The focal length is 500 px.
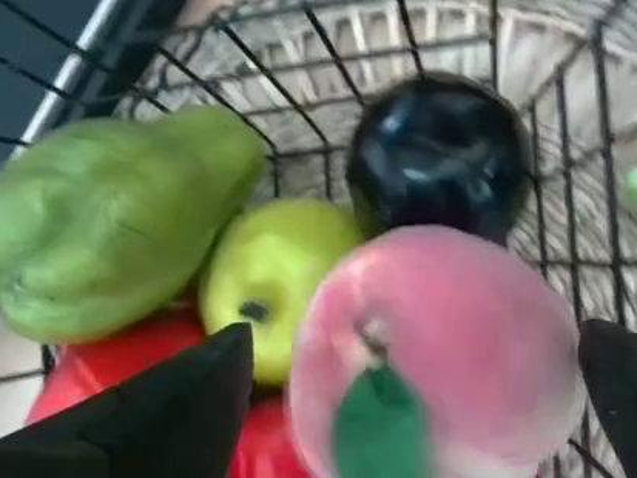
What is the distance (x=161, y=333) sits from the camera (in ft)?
0.559

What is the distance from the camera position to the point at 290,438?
15.6cm

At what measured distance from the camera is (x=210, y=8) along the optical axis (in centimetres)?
26.2

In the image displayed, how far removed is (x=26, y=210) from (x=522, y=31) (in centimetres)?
19.8

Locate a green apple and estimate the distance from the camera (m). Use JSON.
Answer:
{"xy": [264, 284], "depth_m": 0.163}

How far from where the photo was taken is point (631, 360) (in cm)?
8.2

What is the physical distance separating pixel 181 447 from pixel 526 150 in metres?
0.135

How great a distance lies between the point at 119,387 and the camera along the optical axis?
77mm

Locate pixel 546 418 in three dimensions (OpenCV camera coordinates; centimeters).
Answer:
(4.9, 3.9, 10.1)

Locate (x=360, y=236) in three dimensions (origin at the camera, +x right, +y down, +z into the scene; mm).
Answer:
(15, -1, 171)

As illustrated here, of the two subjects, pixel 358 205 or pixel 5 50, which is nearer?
pixel 358 205

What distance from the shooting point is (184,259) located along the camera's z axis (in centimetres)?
16.2

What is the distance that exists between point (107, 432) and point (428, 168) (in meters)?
0.113

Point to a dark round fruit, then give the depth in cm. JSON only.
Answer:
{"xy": [435, 151], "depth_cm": 14.9}

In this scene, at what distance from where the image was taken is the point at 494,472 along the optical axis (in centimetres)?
9.9

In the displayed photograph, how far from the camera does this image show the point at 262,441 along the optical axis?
0.512ft

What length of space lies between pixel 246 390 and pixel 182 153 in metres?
0.089

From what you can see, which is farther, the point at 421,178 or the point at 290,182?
the point at 290,182

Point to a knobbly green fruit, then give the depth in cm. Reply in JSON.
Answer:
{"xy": [104, 207], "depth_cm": 14.6}

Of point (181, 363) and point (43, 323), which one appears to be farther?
point (43, 323)
